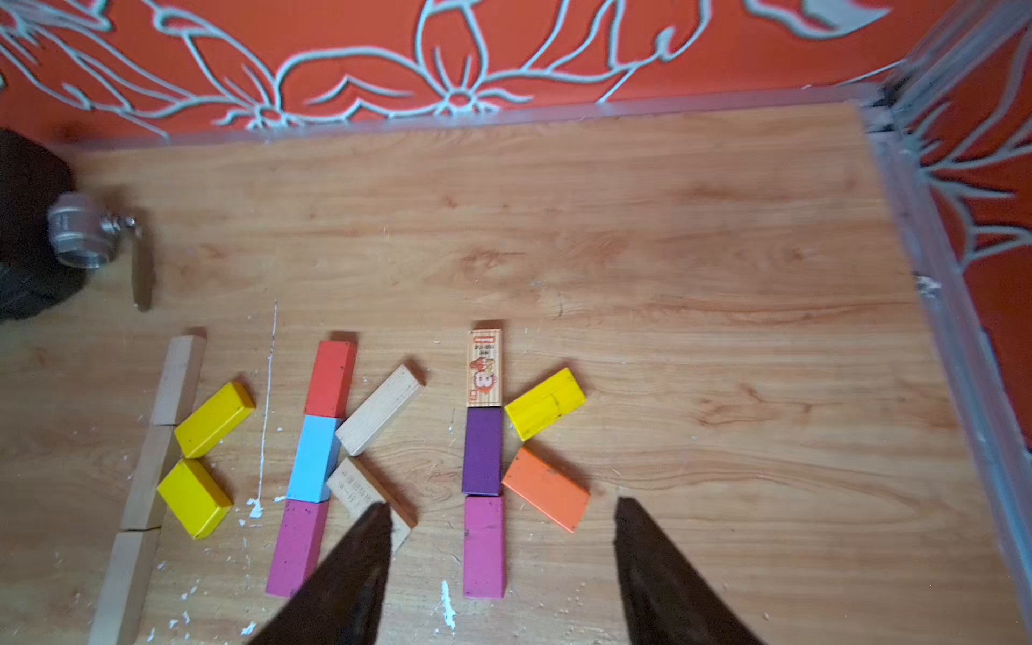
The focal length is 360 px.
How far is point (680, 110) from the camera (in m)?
0.385
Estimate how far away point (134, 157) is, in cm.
44.8
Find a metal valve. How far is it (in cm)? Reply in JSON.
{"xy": [78, 235], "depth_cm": 36.9}
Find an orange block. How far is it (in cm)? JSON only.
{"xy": [545, 488], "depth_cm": 27.3}
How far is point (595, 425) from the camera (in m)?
0.295
